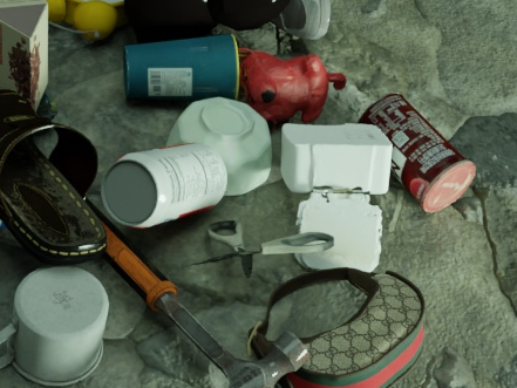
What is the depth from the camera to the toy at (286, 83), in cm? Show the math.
Opposite edges: (240, 84), (346, 84)
Real size parallel to the image plane ≈ 12.0 cm
Apparent size = 346 - 240 = 106 px
Focal length ≈ 1080 px
Distance from the camera = focal length × real size / apparent size = 1080 × 12.0 / 106 = 122.3 cm
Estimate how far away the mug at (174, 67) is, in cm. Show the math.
Opposite edges: (123, 72), (239, 65)
Real size parallel to the image plane ≈ 12.9 cm
Apparent size = √((239 - 123)² + (72 - 65)²) = 116 px
Distance from the camera = focal length × real size / apparent size = 1080 × 12.9 / 116 = 120.1 cm
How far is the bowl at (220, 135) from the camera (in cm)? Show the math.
Opposite edges: (186, 107), (269, 177)
Real size parallel to the image plane ≈ 11.4 cm
Apparent size = √((269 - 186)² + (177 - 107)²) = 109 px
Distance from the camera = focal length × real size / apparent size = 1080 × 11.4 / 109 = 113.0 cm
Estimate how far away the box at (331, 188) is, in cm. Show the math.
Opposite edges: (336, 124), (336, 268)
Real size parallel to the image plane ≈ 14.6 cm
Apparent size = 268 - 124 = 144 px
Distance from the camera = focal length × real size / apparent size = 1080 × 14.6 / 144 = 109.5 cm
